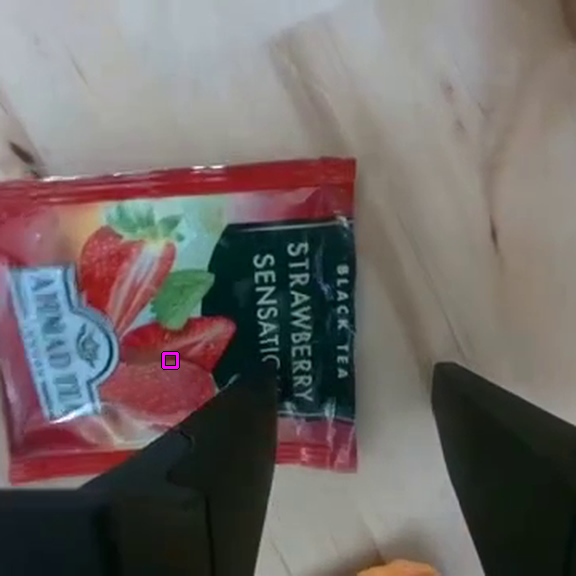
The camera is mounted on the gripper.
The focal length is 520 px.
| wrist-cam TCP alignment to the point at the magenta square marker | 0.039 m left, 0.004 m up |
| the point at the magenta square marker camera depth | 0.108 m |
